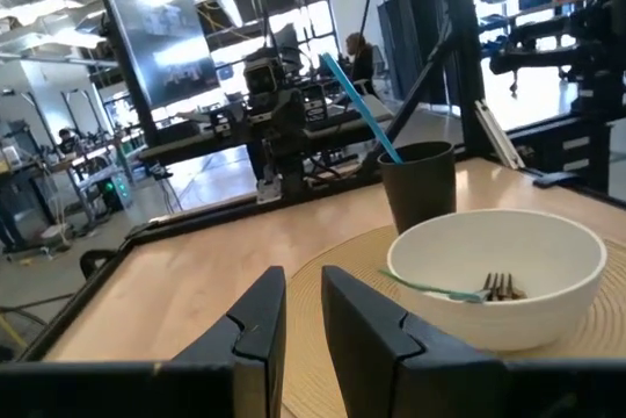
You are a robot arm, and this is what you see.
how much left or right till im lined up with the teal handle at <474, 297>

right by 13.3 centimeters

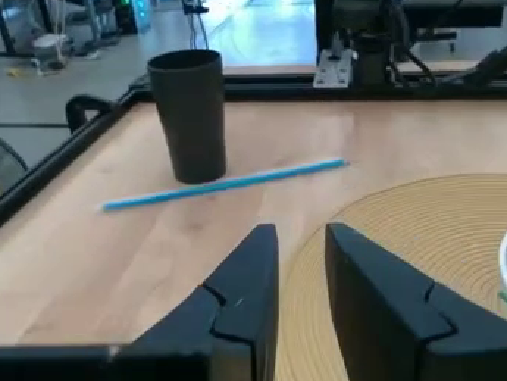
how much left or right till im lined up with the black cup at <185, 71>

left by 7.6 centimeters

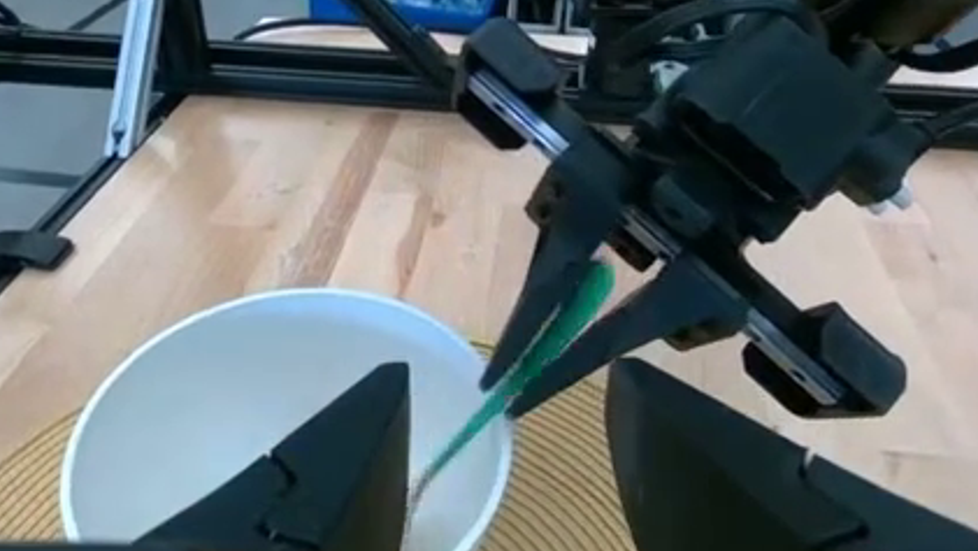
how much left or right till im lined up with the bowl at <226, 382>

left by 9.8 centimeters

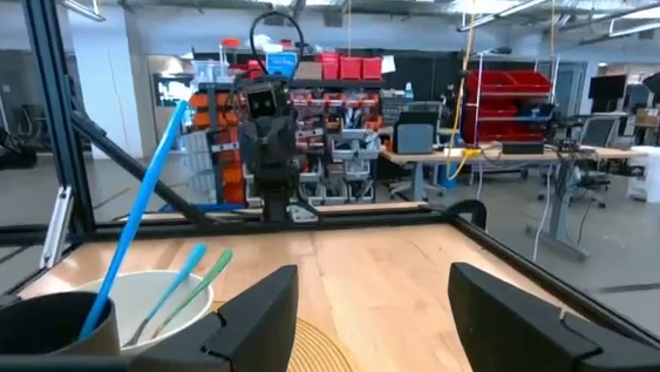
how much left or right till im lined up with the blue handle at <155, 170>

left by 12.9 centimeters

